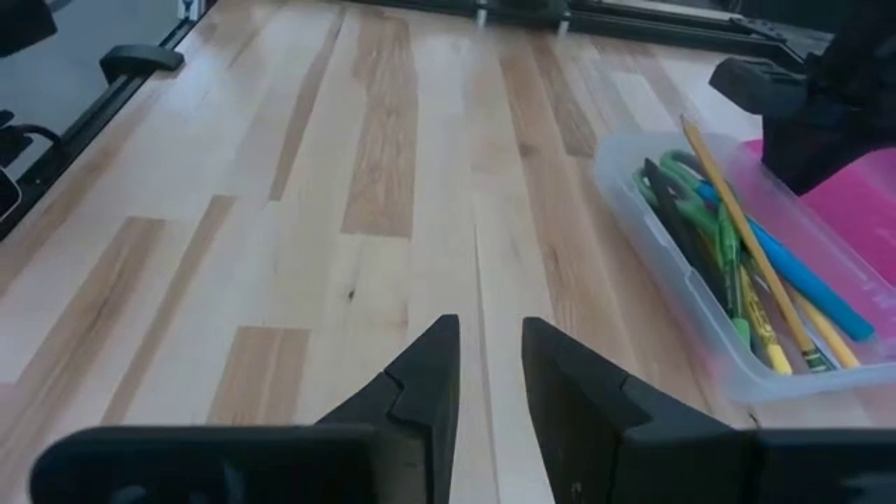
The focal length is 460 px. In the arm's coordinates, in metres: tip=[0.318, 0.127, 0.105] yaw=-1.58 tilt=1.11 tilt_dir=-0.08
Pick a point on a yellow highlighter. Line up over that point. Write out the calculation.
Yellow highlighter: at (758, 315)
Where the gripper would land: (431, 489)
Error right in the image ≈ 0.194 m
Error up in the image ≈ 0.100 m
Image right, in the arm's axes = (cos(yaw), sin(yaw)) = (cos(-1.58), sin(-1.58)) = (-0.009, -1.000)
Image up, in the arm's axes = (-sin(yaw), cos(yaw)) = (1.000, -0.009)
Move = error right * image right + error up * image up = 0.194 * (-0.009, -1.000) + 0.100 * (1.000, -0.009) = (0.098, -0.195) m
Target = tip + move = (0.318, 0.127) + (0.098, -0.195) = (0.416, -0.068) m
Distance to move = sqrt(0.098^2 + (-0.195)^2) = 0.218 m
Lined up before moving (within 0.02 m)? 0.218 >= 0.02, so no
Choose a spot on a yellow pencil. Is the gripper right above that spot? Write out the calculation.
Yellow pencil: at (725, 200)
Where the gripper would land: (431, 489)
Error right in the image ≈ 0.195 m
Error up in the image ≈ 0.183 m
Image right, in the arm's axes = (cos(yaw), sin(yaw)) = (cos(-1.58), sin(-1.58)) = (-0.009, -1.000)
Image up, in the arm's axes = (-sin(yaw), cos(yaw)) = (1.000, -0.009)
Move = error right * image right + error up * image up = 0.195 * (-0.009, -1.000) + 0.183 * (1.000, -0.009) = (0.181, -0.197) m
Target = tip + move = (0.318, 0.127) + (0.181, -0.197) = (0.499, -0.070) m
Distance to move = sqrt(0.181^2 + (-0.197)^2) = 0.268 m
Lined up (within 0.02 m)? 0.268 >= 0.02, so no
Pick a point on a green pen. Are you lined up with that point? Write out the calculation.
Green pen: at (725, 233)
Where the gripper would land: (431, 489)
Error right in the image ≈ 0.192 m
Error up in the image ≈ 0.160 m
Image right, in the arm's axes = (cos(yaw), sin(yaw)) = (cos(-1.58), sin(-1.58)) = (-0.009, -1.000)
Image up, in the arm's axes = (-sin(yaw), cos(yaw)) = (1.000, -0.009)
Move = error right * image right + error up * image up = 0.192 * (-0.009, -1.000) + 0.160 * (1.000, -0.009) = (0.158, -0.193) m
Target = tip + move = (0.318, 0.127) + (0.158, -0.193) = (0.476, -0.066) m
Distance to move = sqrt(0.158^2 + (-0.193)^2) = 0.249 m
Lined up (within 0.02 m)? 0.249 >= 0.02, so no
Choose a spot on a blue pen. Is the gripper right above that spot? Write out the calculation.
Blue pen: at (786, 261)
Where the gripper would land: (431, 489)
Error right in the image ≈ 0.222 m
Error up in the image ≈ 0.136 m
Image right, in the arm's axes = (cos(yaw), sin(yaw)) = (cos(-1.58), sin(-1.58)) = (-0.009, -1.000)
Image up, in the arm's axes = (-sin(yaw), cos(yaw)) = (1.000, -0.009)
Move = error right * image right + error up * image up = 0.222 * (-0.009, -1.000) + 0.136 * (1.000, -0.009) = (0.134, -0.223) m
Target = tip + move = (0.318, 0.127) + (0.134, -0.223) = (0.452, -0.096) m
Distance to move = sqrt(0.134^2 + (-0.223)^2) = 0.260 m
Lined up (within 0.02 m)? 0.260 >= 0.02, so no
